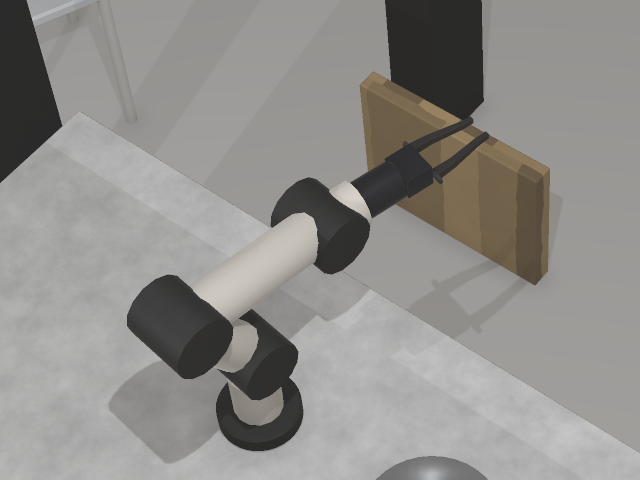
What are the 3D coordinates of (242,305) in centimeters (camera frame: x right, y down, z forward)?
(-11.4, 9.6, 289.1)

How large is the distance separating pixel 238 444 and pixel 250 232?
1.422 ft

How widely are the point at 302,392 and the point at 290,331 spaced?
0.403 feet

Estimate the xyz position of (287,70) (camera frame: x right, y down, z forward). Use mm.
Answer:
(-79, -412, 4797)

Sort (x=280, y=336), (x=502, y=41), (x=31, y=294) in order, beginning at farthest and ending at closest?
(x=502, y=41) > (x=31, y=294) > (x=280, y=336)

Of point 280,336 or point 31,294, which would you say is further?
point 31,294

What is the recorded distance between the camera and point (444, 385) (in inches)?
125.61

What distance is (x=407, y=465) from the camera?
3085 mm

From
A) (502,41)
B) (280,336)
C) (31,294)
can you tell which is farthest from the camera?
(502,41)

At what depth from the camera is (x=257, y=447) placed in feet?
10.27

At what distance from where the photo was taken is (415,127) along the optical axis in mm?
4227

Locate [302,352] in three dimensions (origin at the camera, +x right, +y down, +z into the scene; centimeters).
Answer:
(-2.9, 18.6, 325.1)

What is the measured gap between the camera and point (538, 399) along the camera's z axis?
10.369 feet

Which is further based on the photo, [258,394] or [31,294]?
[31,294]

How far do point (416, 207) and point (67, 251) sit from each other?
48.77 inches

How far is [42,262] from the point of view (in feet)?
11.18

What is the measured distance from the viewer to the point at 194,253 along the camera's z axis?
339.2cm

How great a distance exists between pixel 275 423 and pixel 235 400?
3.19 inches

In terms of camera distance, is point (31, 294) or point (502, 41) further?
point (502, 41)

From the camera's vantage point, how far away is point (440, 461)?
10.120ft

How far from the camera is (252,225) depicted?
3418 mm

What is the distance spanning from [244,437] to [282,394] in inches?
3.73

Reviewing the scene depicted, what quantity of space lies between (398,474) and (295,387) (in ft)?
0.74
